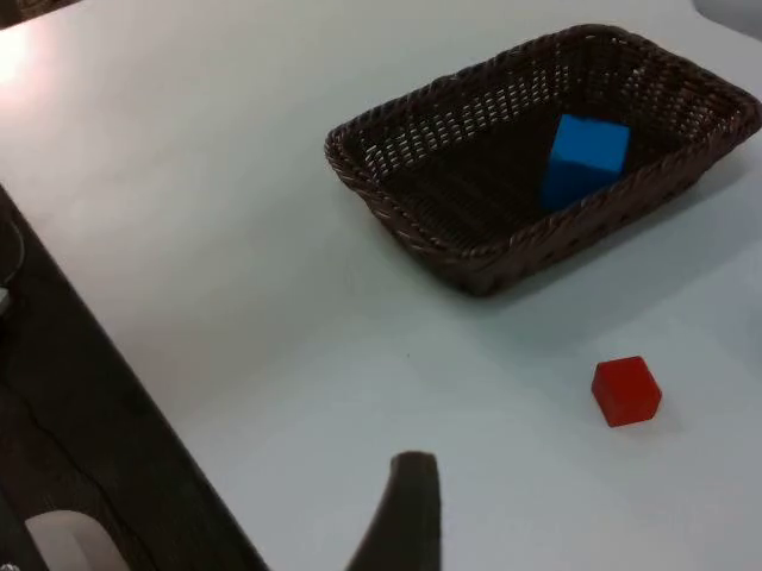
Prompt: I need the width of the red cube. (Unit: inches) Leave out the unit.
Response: 1.5

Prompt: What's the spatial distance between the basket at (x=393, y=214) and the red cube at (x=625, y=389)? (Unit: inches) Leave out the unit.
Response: 7.4

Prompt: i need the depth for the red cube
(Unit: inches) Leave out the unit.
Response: 17.0

